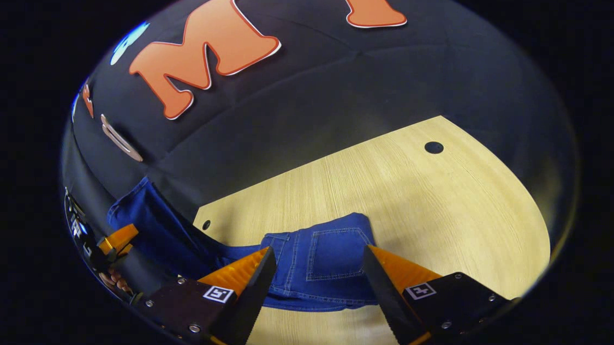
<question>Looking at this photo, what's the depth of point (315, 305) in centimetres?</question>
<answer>roughly 20.9 centimeters</answer>
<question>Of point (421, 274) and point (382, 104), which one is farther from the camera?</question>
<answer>point (382, 104)</answer>
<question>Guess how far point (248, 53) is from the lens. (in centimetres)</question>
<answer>roughly 26.3 centimeters</answer>
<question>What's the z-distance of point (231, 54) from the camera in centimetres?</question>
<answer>roughly 25.7 centimeters</answer>
